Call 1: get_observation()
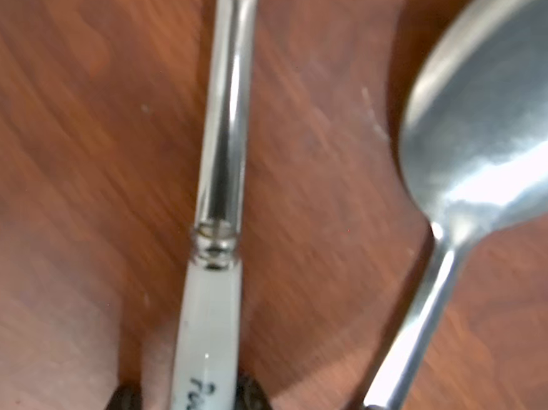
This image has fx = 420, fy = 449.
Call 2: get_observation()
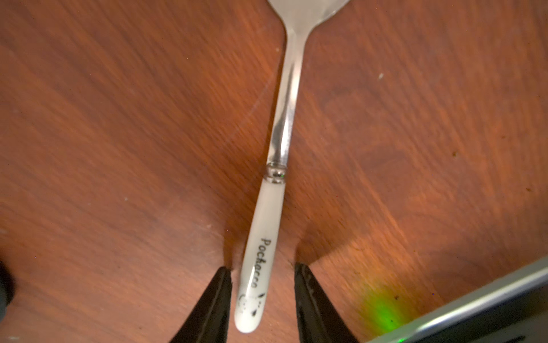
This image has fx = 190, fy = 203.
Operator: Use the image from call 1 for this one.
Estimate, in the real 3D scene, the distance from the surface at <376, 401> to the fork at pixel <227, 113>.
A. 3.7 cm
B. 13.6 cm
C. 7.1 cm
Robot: C.
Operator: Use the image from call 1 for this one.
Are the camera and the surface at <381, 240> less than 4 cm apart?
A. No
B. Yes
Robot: A.
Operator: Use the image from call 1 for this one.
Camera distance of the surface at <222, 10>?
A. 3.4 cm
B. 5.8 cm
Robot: B.
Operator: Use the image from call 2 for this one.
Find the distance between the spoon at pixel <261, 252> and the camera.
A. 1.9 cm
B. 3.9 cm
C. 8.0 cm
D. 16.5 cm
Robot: C.
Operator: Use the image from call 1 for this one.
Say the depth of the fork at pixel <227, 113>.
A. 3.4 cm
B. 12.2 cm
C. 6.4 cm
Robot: C.
